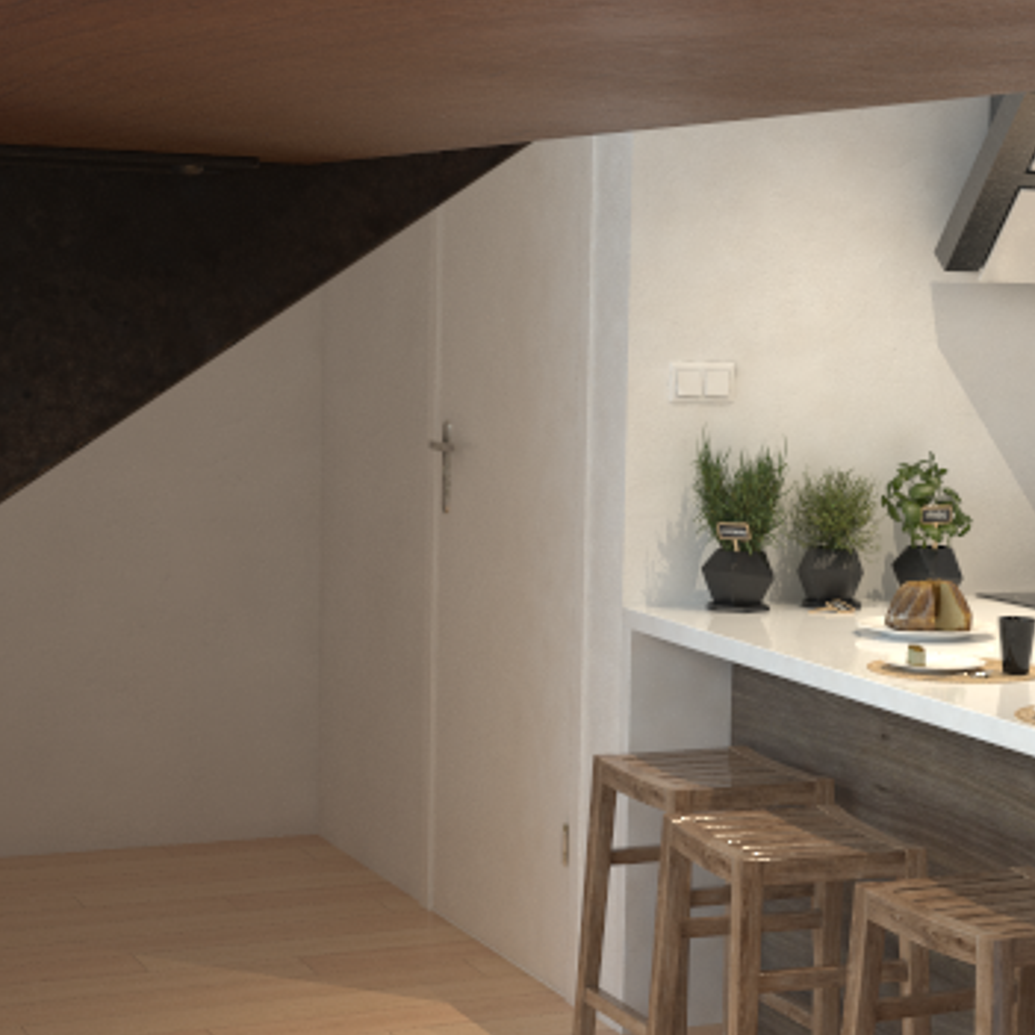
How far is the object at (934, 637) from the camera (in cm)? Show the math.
Endpoints: (853, 625), (997, 635)
Actual span ≈ 26.6 cm
Span in the image = √((997 - 853)² + (635 - 625)²) = 144 px
Focal length ≈ 2610 px
Depth = focal length · actual span / span in the image = 2610 · 26.6 / 144 = 482.1 cm
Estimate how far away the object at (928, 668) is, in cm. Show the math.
Endpoints: (877, 659), (985, 675)
Actual span ≈ 18.3 cm
Span in the image = √((985 - 877)² + (675 - 659)²) = 109 px
Depth = focal length · actual span / span in the image = 2610 · 18.3 / 109 = 438.2 cm
